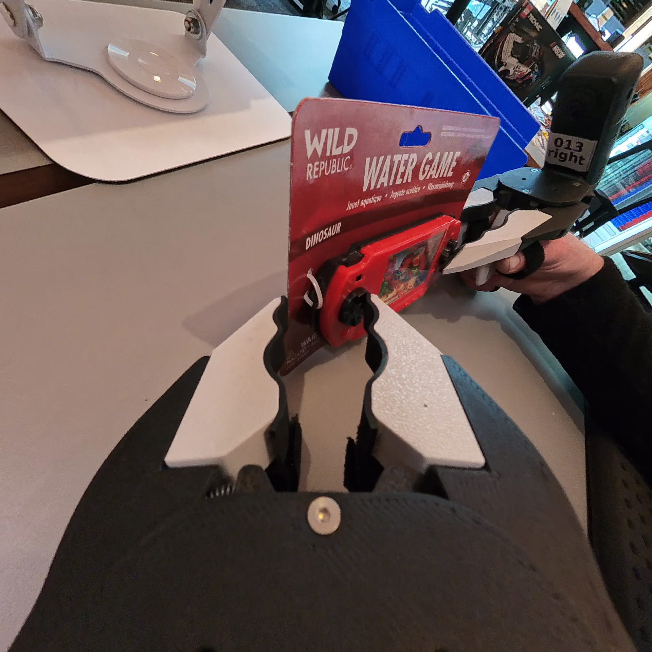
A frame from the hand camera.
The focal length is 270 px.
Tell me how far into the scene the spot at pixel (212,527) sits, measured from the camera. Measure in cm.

Roughly 4.8cm from the viewpoint.

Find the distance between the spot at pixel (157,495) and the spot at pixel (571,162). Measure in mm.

Roughly 363mm in a straight line.

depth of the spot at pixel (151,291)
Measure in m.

About 0.168m from the camera.

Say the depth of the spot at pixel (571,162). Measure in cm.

That's 24.3cm.

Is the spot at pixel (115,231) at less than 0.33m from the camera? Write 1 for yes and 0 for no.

1

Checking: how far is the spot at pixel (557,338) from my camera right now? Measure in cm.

Approximately 32.4cm.

